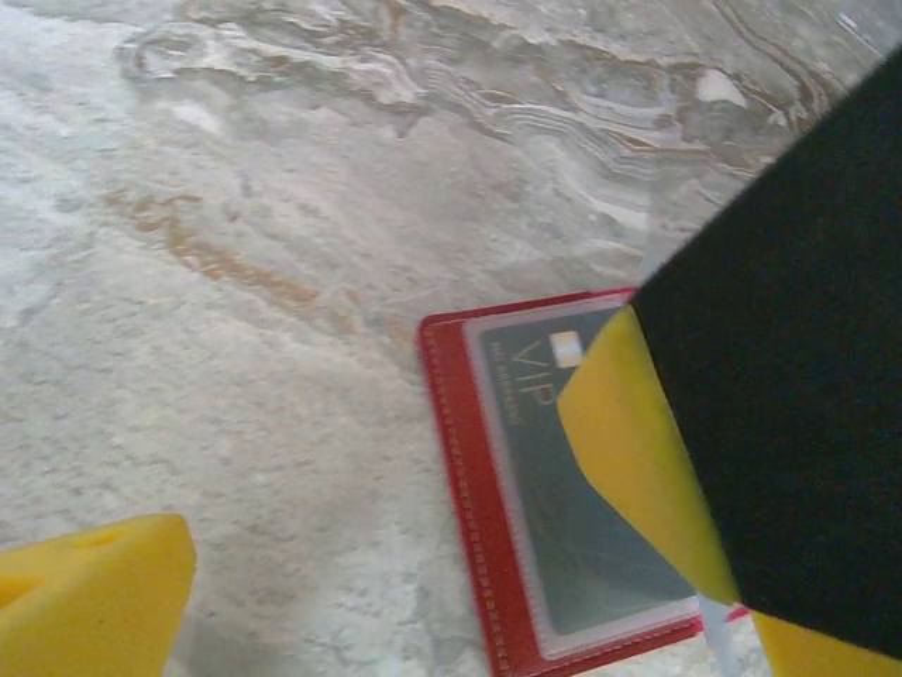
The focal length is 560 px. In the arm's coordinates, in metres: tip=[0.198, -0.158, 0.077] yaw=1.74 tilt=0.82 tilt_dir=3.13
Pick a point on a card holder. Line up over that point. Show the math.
Card holder: at (479, 467)
Where the gripper would land: (421, 545)
Offset right in the picture ≈ 0.015 m
Offset up in the picture ≈ 0.022 m
Picture right, in the arm's axes = (cos(yaw), sin(yaw)) = (cos(1.74), sin(1.74)) = (-0.168, 0.986)
Picture up, in the arm's axes = (-sin(yaw), cos(yaw)) = (-0.986, -0.168)
Move = offset right × picture right + offset up × picture up = 0.015 × (-0.168, 0.986) + 0.022 × (-0.986, -0.168) = (-0.024, 0.011) m
Target = tip + move = (0.198, -0.158) + (-0.024, 0.011) = (0.174, -0.147) m
Length of the move = √((-0.024)² + 0.011²) = 0.026 m
Lined up before the move (within 0.02 m)? 0.026 ≥ 0.02, so no
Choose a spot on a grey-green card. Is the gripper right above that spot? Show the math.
Grey-green card: at (543, 452)
Where the gripper would land: (421, 545)
Offset right in the picture ≈ 0.033 m
Offset up in the picture ≈ 0.026 m
Picture right, in the arm's axes = (cos(yaw), sin(yaw)) = (cos(1.74), sin(1.74)) = (-0.168, 0.986)
Picture up, in the arm's axes = (-sin(yaw), cos(yaw)) = (-0.986, -0.168)
Move = offset right × picture right + offset up × picture up = 0.033 × (-0.168, 0.986) + 0.026 × (-0.986, -0.168) = (-0.031, 0.028) m
Target = tip + move = (0.198, -0.158) + (-0.031, 0.028) = (0.167, -0.130) m
Length of the move = √((-0.031)² + 0.028²) = 0.042 m
Lined up (within 0.02 m)? 0.042 ≥ 0.02, so no
